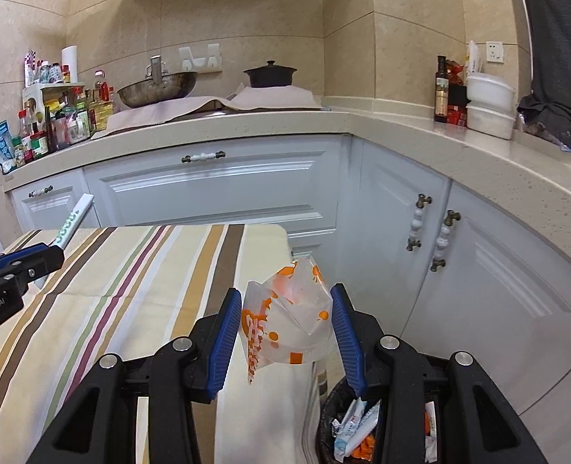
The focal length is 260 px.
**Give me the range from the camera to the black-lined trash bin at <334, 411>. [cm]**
34.8 centimeters

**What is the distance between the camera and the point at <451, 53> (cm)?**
65.0 centimeters

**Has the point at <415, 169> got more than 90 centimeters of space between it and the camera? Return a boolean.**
false

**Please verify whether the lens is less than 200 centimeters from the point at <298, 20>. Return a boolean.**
true

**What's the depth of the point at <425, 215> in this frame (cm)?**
43.3 centimeters

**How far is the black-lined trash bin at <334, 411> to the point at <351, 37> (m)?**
1.116 meters

